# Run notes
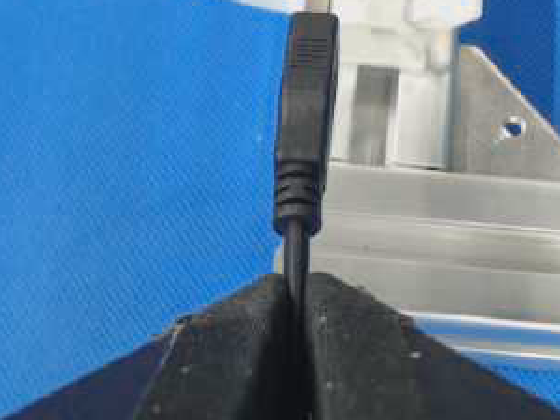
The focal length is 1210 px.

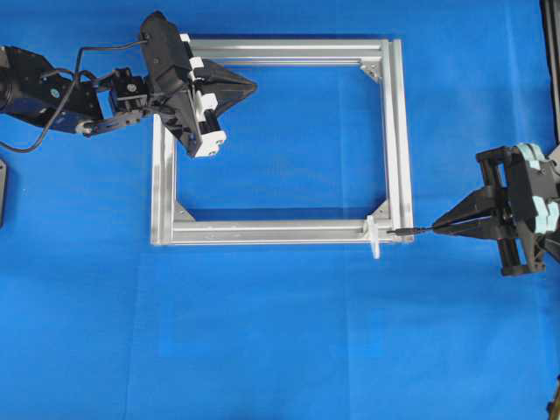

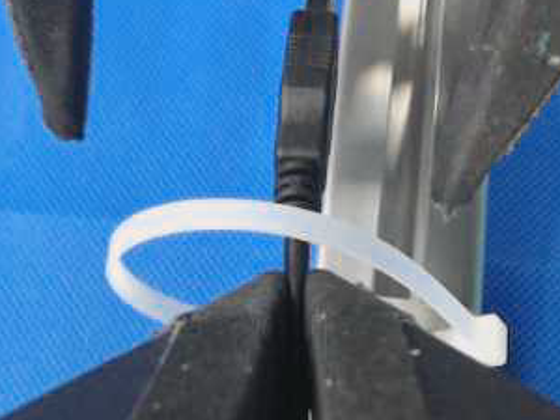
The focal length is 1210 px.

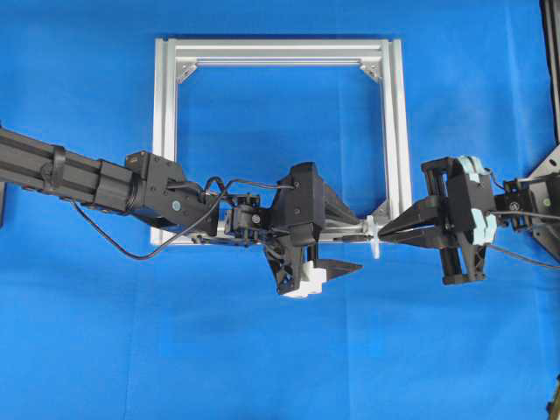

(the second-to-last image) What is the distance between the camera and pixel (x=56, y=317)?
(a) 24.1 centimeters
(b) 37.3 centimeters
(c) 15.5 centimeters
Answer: a
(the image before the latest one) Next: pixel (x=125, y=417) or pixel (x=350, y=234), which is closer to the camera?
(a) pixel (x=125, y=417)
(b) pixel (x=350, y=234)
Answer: a
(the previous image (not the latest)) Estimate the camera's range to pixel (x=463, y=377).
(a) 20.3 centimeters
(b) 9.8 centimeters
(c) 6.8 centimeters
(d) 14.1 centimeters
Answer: b
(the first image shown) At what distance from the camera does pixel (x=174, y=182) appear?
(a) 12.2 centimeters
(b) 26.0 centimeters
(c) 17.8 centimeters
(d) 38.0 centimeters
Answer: b
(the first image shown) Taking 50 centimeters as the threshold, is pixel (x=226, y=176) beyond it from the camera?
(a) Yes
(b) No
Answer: b
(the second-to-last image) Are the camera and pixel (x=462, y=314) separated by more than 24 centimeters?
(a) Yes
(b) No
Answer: b
